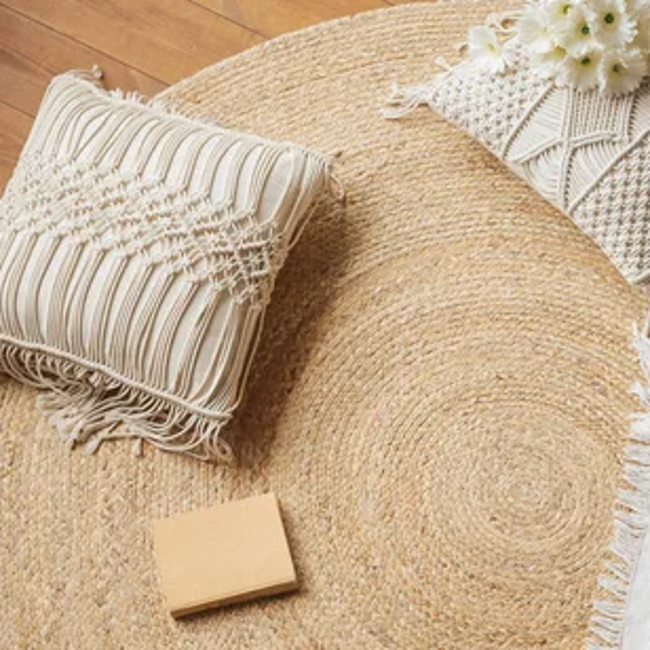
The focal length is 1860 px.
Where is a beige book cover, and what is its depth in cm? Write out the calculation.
Position in the image: (222, 556)
Endpoints: (159, 570), (285, 541)
Apparent size = √((285 − 159)² + (570 − 541)²) = 129 px
Actual size ≈ 17.5 cm
Distance = focal length × actual size / apparent size = 1860 × 17.5 / 129 = 252.3 cm
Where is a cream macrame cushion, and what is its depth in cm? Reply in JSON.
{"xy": [646, 157], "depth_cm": 250.2}
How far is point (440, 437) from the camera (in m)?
2.570
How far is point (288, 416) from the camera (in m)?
2.575
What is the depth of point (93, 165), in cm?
249.6
